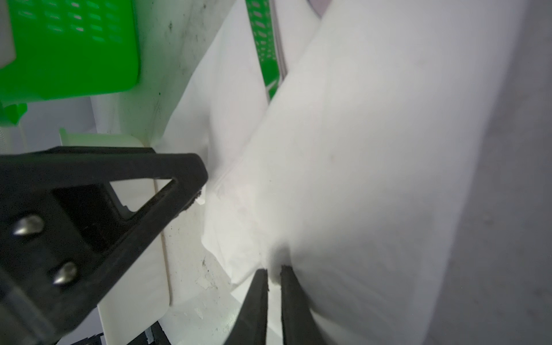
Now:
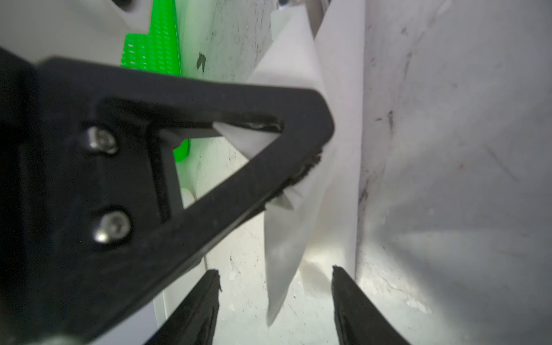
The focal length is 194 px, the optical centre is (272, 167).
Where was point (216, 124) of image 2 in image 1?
moved
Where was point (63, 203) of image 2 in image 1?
moved
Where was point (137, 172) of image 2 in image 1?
moved
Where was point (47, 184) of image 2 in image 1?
moved
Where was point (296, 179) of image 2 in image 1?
moved
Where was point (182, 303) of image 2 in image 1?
on the gripper
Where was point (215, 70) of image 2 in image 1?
out of view
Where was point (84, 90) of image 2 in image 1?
moved
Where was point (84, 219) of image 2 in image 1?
moved
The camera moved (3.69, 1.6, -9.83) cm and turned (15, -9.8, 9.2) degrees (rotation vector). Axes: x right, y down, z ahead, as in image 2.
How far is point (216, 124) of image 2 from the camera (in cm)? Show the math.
Match in image 1: it moved, so can't triangulate
Depth ≈ 6.4 cm
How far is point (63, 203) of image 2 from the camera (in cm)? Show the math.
Match in image 1: it moved, so can't triangulate
Depth ≈ 4.3 cm
